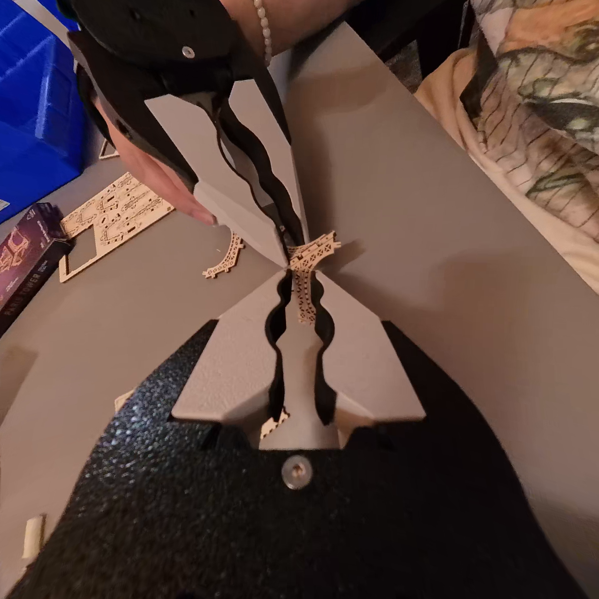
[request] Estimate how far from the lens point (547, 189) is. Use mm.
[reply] 176 millimetres.
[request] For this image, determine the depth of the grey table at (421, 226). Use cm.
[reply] 17.3 centimetres.
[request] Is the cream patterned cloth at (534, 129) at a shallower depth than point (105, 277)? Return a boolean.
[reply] True
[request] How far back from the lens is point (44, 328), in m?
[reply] 0.276 metres.
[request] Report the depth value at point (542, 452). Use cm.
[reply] 12.6 centimetres.
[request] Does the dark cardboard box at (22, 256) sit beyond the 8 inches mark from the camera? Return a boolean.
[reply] True
